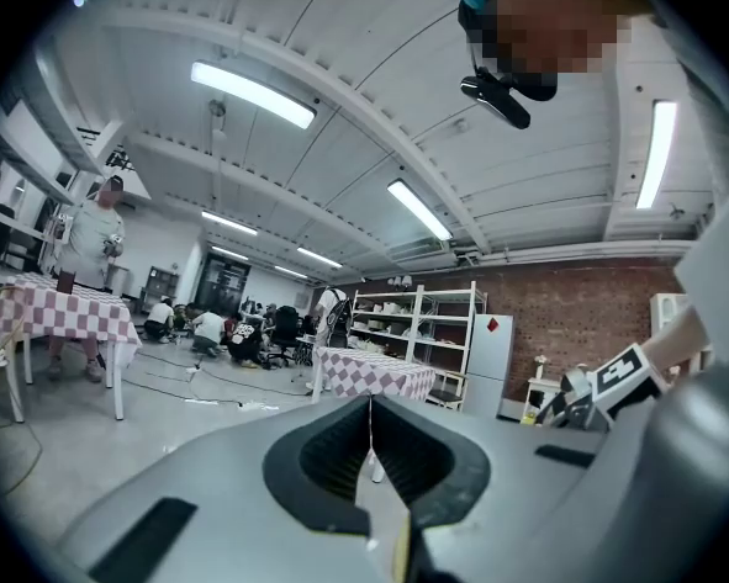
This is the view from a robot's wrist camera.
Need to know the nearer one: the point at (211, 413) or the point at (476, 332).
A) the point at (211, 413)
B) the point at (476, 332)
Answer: A
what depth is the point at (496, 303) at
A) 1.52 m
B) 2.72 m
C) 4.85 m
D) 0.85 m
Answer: B
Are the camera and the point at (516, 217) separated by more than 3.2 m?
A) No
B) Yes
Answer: A
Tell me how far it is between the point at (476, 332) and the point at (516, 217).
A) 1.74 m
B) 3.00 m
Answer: A
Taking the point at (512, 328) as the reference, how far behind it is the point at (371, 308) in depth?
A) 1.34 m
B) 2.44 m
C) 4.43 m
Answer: B
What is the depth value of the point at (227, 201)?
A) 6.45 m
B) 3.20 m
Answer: B
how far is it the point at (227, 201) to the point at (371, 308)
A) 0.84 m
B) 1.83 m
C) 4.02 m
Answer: C
